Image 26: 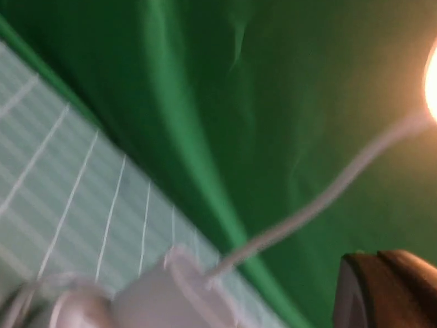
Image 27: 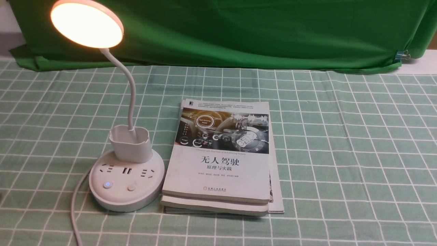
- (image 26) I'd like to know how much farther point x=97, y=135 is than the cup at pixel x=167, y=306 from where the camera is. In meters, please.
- 0.307 m
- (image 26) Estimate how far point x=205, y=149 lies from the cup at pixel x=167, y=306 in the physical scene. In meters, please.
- 0.356 m
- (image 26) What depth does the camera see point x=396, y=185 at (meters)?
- 0.658 m
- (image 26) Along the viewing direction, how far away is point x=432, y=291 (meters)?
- 0.099 m
